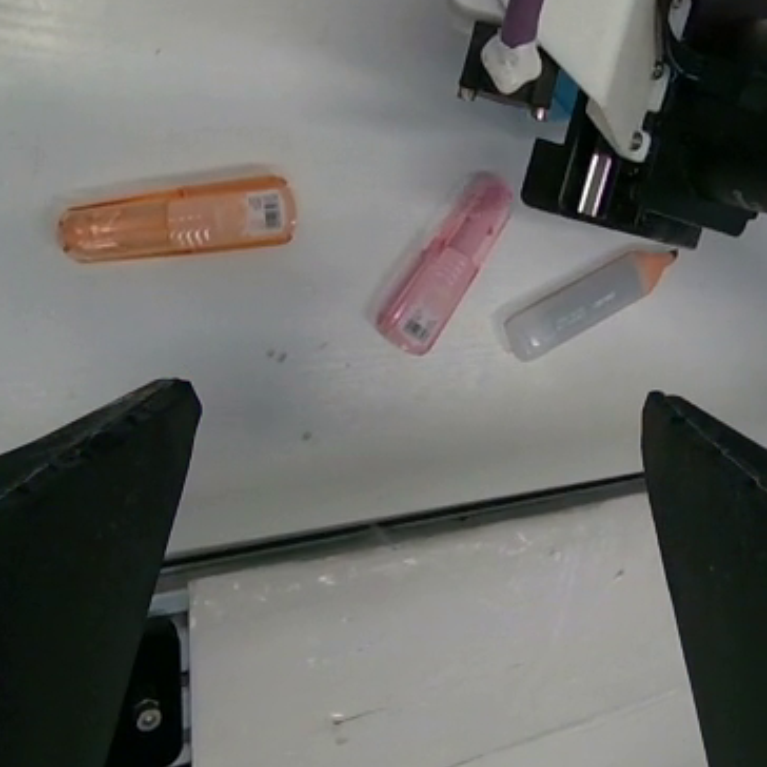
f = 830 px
### The pink marker at pixel (x=426, y=302): how wide, in inches?
0.9

### Camera-to-pink marker at pixel (x=426, y=302) range, in inches?
14.1

### From end to end, how long is the pink marker at pixel (x=426, y=302), in inches?
3.4

